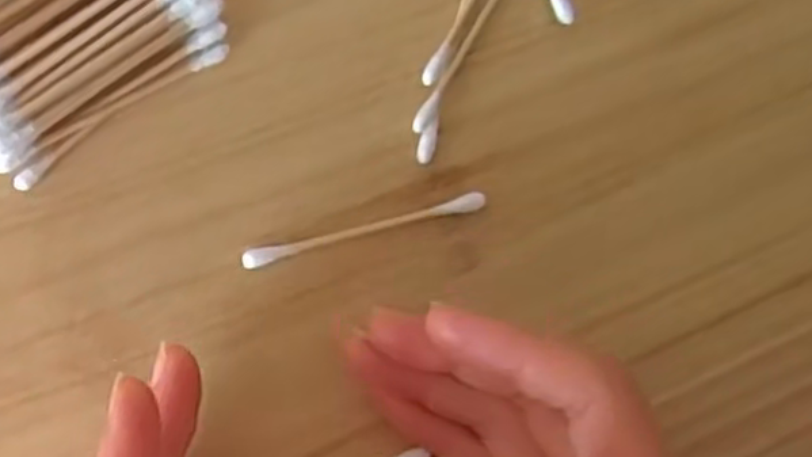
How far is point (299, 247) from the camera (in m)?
0.268
